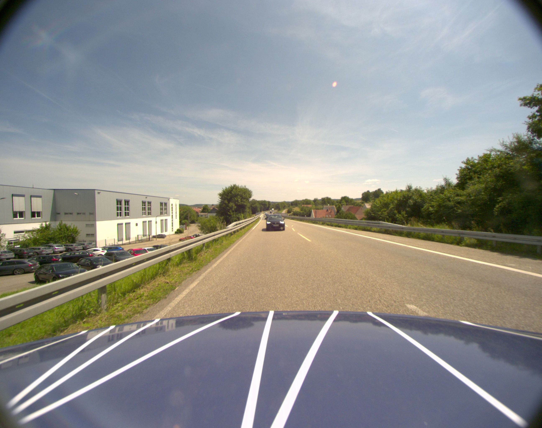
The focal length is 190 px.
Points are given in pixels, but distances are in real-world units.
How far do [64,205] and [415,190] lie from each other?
242ft

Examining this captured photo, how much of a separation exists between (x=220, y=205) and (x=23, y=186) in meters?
41.1

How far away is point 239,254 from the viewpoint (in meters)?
8.07

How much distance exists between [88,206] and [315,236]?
197ft

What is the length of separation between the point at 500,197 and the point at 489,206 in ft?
3.88

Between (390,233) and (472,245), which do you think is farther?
(390,233)

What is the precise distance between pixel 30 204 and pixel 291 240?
62.7 m

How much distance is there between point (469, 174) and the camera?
1639 centimetres

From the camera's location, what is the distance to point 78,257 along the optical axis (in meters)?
24.4

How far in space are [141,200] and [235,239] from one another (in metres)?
67.2

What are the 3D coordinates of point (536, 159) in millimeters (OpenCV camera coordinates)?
(12951, -2739, 9306)

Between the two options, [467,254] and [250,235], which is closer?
[467,254]

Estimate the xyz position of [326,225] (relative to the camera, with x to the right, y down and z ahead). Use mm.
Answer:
(7357, 1203, 25543)

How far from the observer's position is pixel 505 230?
421 inches

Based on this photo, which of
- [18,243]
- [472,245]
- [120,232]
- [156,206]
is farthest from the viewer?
[156,206]

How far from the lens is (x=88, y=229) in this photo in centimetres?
4780

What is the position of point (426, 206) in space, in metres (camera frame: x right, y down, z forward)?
(16.71, -1.08, 20.59)

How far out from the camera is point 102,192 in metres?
49.3

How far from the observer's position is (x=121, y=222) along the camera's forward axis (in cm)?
5580

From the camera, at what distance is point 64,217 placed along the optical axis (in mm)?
47525

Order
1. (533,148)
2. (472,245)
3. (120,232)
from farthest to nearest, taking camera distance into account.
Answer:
(120,232), (533,148), (472,245)

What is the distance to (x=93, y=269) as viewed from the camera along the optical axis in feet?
57.6

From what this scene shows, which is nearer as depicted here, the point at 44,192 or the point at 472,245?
the point at 472,245
